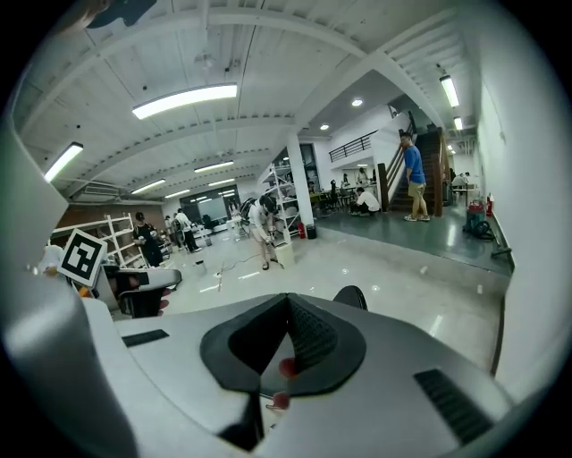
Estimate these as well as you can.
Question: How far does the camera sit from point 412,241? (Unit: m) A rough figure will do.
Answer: 1.45m

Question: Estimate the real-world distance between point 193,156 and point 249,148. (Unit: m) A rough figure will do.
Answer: 1.69m

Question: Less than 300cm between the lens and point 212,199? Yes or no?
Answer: No

